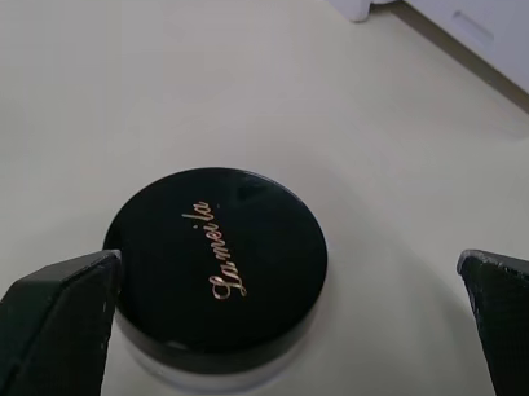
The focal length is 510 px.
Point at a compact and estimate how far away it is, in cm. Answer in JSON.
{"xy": [224, 251], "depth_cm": 11.1}
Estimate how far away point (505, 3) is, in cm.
18.4
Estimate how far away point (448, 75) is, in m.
0.217
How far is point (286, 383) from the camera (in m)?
0.122
